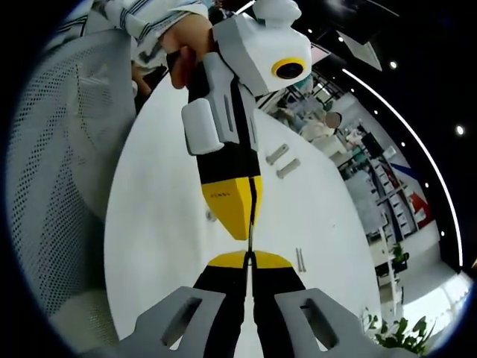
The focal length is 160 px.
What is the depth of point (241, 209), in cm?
9.4
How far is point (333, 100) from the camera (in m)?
4.569
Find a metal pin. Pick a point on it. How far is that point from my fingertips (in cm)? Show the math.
Where the fingertips would meet: at (250, 254), depth ≈ 12.5 cm
Metal pin: at (272, 158), depth ≈ 38.6 cm
Forward = object depth − fingertip depth = 38.6 − 12.5 = 26.1 cm
Right of the fingertips ≈ 6.1 cm
Down from the fingertips ≈ -12.1 cm
Total distance = √(forward² + right² + down²) = √(26.1² + 6.1² + (-12.1)²) = 29.4 cm
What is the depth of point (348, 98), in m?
4.233
